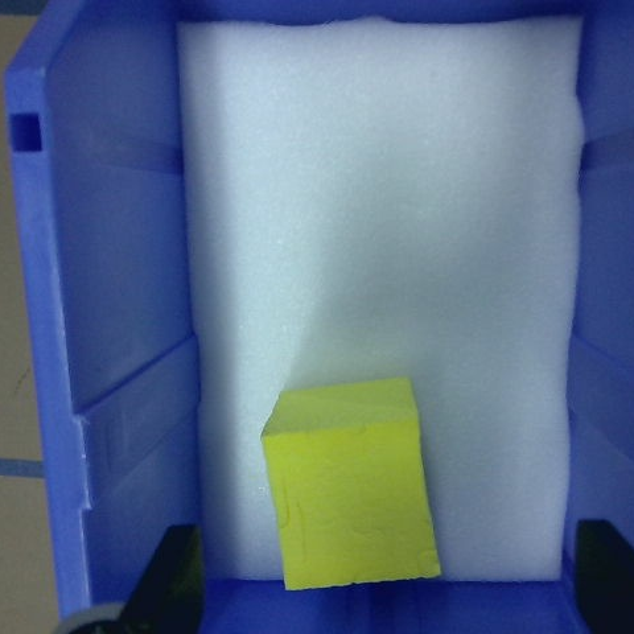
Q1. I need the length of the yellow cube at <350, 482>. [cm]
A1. Looks like 8.1 centimeters.

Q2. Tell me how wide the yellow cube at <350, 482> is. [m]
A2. About 0.057 meters across.

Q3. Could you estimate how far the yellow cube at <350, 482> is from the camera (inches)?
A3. Depth: 8.8 inches.

